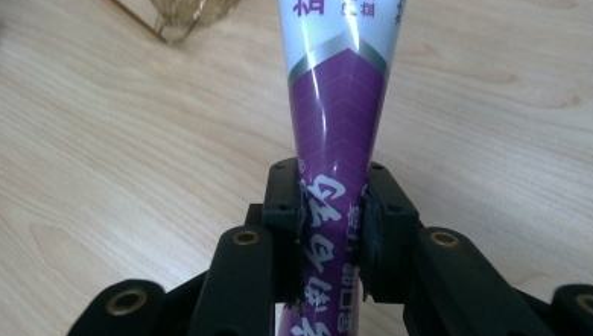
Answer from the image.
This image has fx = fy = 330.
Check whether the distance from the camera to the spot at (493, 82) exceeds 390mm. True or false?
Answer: false
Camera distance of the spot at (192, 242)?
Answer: 199mm
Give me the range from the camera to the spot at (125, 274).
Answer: 202mm
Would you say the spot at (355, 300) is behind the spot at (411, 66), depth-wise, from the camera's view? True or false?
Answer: false
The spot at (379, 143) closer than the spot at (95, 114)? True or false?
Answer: true
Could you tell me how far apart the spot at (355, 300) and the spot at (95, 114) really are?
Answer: 232mm
